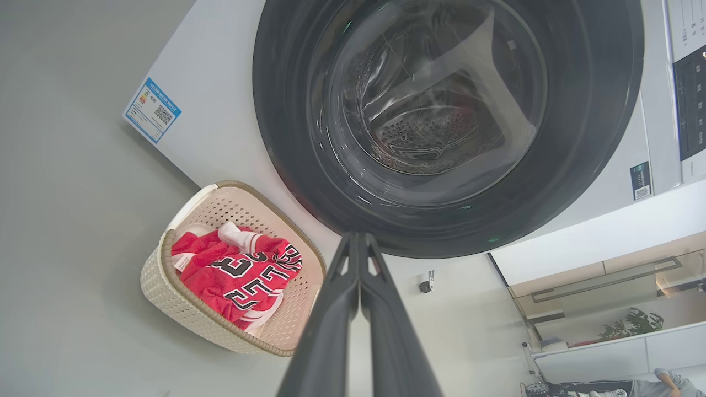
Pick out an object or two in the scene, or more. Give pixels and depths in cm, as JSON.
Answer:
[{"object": "blue label", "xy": [153, 111], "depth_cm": 40.5}]

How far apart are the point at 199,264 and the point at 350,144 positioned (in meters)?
0.286

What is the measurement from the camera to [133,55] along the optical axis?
0.466 m

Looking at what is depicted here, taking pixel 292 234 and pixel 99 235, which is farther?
pixel 292 234

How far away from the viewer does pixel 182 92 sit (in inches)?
15.06

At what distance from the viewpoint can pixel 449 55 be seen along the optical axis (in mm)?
344

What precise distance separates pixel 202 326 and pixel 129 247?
16.2cm

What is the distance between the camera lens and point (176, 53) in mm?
347

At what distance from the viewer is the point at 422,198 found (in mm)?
461

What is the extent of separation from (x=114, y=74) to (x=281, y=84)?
0.321 m

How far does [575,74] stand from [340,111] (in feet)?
0.970

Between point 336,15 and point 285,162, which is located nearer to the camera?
point 336,15

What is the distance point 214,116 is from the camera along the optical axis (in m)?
0.406

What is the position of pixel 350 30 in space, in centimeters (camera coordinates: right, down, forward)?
(-0.6, -22.8, 32.9)

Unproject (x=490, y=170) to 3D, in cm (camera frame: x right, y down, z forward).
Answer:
(20.9, -6.6, 41.4)

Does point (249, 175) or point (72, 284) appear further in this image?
point (249, 175)

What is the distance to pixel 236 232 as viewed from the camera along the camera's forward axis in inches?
17.80

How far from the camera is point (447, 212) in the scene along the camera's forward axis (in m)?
0.454
